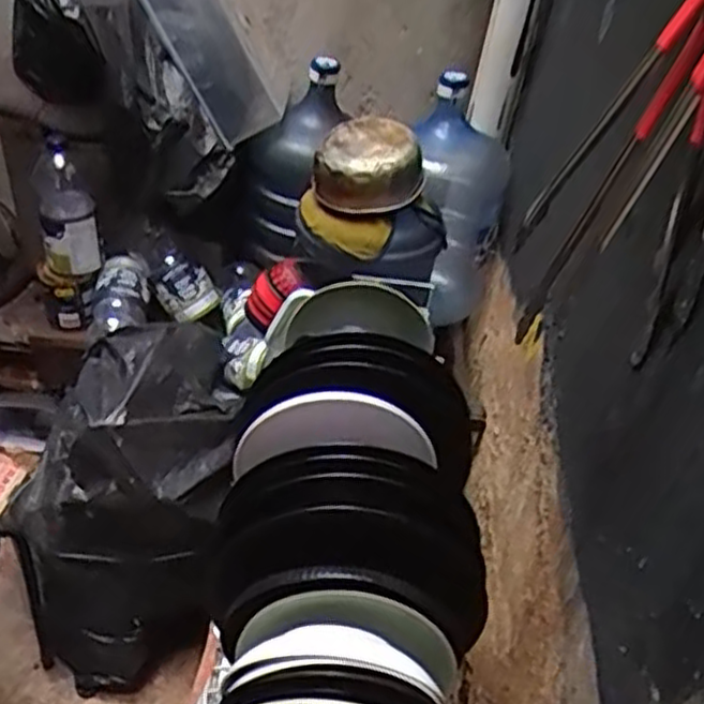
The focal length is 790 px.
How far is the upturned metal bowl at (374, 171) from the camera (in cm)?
126.1
